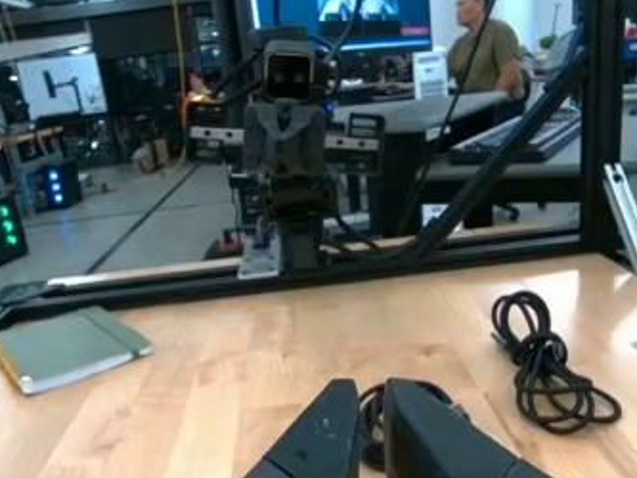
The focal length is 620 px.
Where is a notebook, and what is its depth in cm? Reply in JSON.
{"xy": [67, 348], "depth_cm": 64.0}
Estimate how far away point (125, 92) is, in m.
5.578
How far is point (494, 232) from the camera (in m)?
0.829
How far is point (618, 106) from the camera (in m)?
0.706
